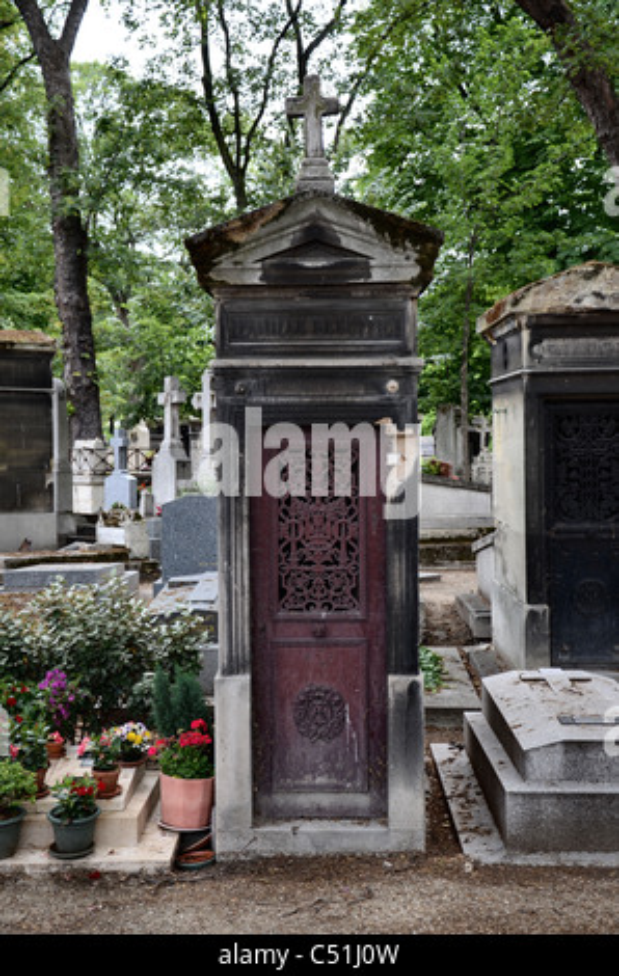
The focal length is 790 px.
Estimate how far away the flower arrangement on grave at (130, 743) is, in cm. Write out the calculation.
Edge pixels: (125, 722), (141, 763)
Physical size: about 24.9 cm
Apparent size = sqrt((141 - 125)^2 + (763 - 722)^2) = 44 px
Depth = focal length * physical size / apparent size = 790 * 24.9 / 44 = 447.1 cm
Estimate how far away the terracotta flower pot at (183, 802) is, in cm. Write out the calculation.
Edge pixels: (186, 778), (186, 832)
Physical size: about 28.6 cm
Apparent size = 832 - 778 = 54 px
Depth = focal length * physical size / apparent size = 790 * 28.6 / 54 = 418.4 cm
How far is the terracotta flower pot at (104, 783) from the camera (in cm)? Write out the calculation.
Edge pixels: (107, 769), (107, 800)
Physical size: about 16.4 cm
Apparent size = 800 - 769 = 31 px
Depth = focal length * physical size / apparent size = 790 * 16.4 / 31 = 417.9 cm
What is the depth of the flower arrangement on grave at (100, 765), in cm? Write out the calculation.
Edge pixels: (102, 731), (103, 799)
Physical size: about 37.2 cm
Apparent size = sqrt((103 - 102)^2 + (799 - 731)^2) = 68 px
Depth = focal length * physical size / apparent size = 790 * 37.2 / 68 = 432.2 cm
